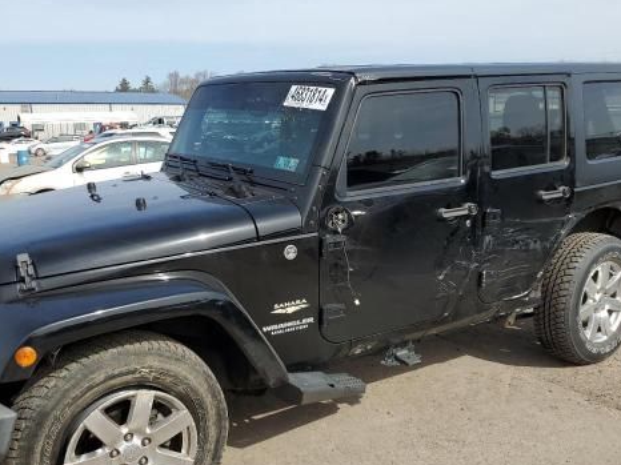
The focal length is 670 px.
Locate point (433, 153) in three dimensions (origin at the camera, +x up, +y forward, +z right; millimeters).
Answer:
(448, 3876, 701)

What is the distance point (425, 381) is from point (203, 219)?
222cm

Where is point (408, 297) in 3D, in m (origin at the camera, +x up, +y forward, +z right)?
(-0.37, 3.81, 0.55)

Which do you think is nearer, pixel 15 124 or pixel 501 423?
pixel 501 423

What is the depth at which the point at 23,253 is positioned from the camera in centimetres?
280

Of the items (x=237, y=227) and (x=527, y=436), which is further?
(x=527, y=436)

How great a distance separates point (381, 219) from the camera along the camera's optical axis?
3.60 metres

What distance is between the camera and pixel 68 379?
2.68 meters

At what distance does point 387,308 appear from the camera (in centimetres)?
372

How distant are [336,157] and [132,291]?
4.12ft

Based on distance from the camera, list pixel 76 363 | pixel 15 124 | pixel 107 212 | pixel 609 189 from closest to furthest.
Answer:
1. pixel 76 363
2. pixel 107 212
3. pixel 609 189
4. pixel 15 124

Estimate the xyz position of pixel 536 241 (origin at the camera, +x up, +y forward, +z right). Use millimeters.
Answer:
(-62, 4437, 1466)

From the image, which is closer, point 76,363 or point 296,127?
point 76,363

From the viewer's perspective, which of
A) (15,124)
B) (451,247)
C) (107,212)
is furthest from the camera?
(15,124)

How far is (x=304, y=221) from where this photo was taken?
10.9 ft

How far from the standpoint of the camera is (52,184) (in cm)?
1144

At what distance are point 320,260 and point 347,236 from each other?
0.20 metres

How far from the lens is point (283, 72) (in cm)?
396

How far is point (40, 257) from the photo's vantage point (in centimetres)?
279

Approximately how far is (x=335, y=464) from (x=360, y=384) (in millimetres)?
444

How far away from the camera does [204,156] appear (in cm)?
415

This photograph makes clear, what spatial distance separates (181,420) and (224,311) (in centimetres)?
53

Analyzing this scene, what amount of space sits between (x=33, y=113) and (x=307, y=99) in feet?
249
